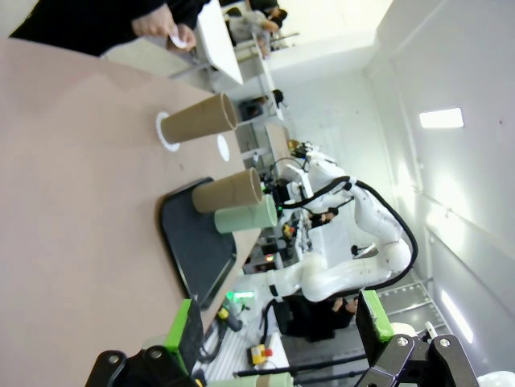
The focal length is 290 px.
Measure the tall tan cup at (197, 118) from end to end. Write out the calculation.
True size ≈ 17.1 cm
Edges: (161, 128), (234, 109)
Size in the image = √((234 - 161)² + (128 - 109)²) = 75 px
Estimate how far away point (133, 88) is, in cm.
55.2
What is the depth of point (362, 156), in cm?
508.5
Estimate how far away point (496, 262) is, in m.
2.035
